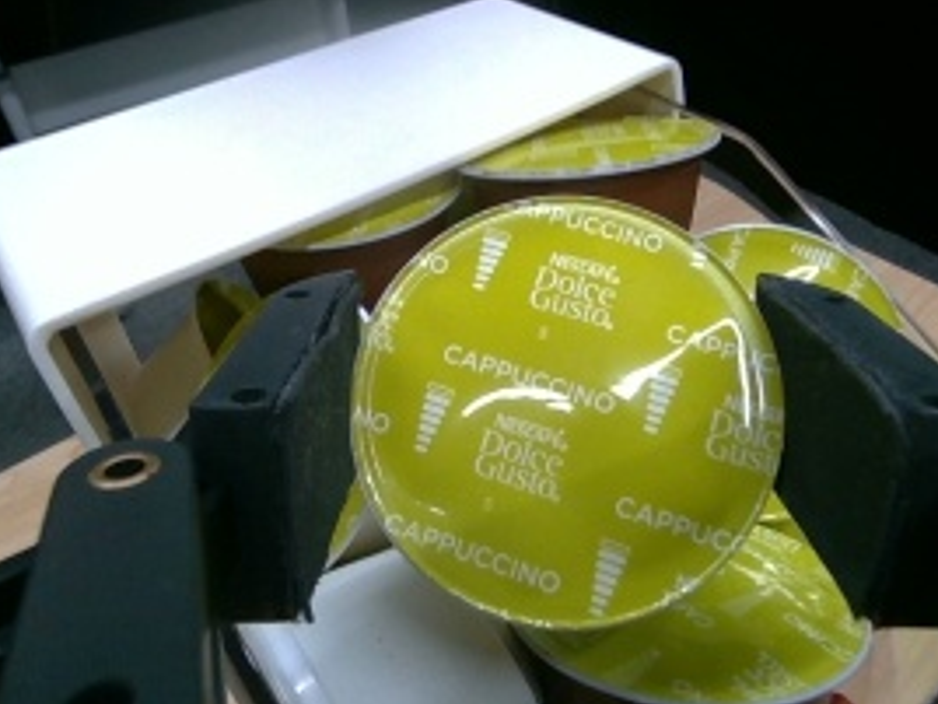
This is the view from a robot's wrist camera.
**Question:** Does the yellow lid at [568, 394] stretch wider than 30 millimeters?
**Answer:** Yes

